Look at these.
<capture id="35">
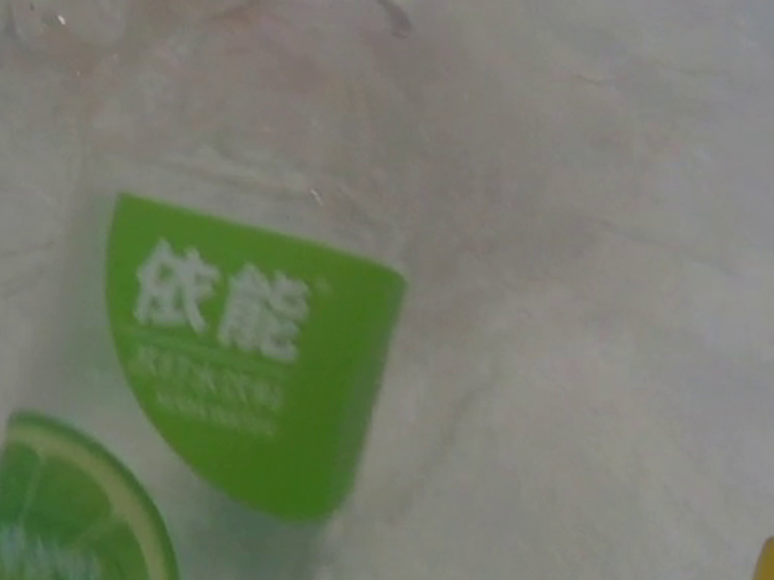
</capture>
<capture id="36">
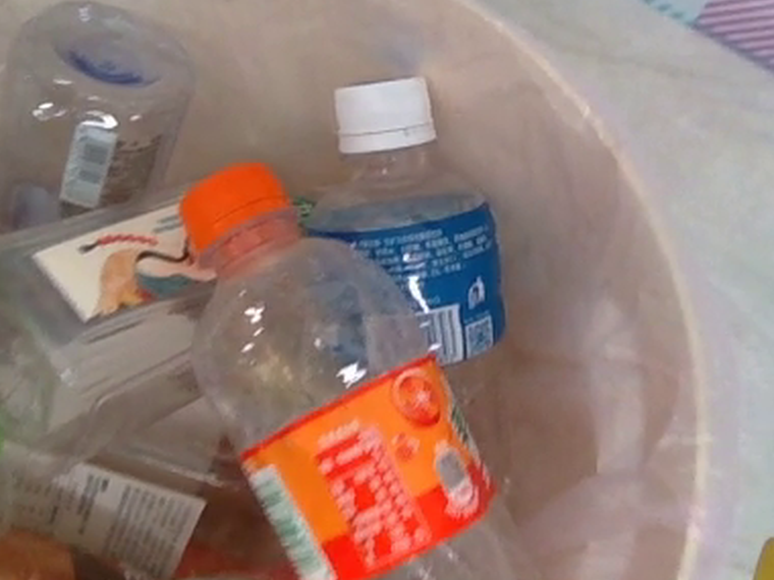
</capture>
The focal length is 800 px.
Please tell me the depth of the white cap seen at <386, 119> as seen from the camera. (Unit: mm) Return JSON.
{"estimate_mm": 240}

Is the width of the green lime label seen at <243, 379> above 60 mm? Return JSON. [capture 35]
{"estimate": false}

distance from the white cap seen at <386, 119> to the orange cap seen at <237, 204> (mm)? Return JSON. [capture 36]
{"estimate_mm": 57}

